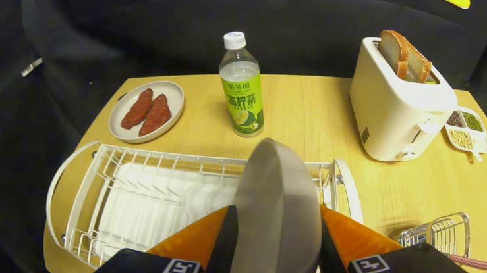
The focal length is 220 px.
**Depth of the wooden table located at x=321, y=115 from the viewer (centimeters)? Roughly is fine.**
Its depth is about 42 cm.

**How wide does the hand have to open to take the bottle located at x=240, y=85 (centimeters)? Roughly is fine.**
6 cm, roughly.

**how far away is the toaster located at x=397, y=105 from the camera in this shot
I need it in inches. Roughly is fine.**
Somewhere near 10 in.

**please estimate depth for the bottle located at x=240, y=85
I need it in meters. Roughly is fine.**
Around 0.30 m.

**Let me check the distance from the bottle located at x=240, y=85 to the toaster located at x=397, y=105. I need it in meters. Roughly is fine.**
About 0.22 m apart.

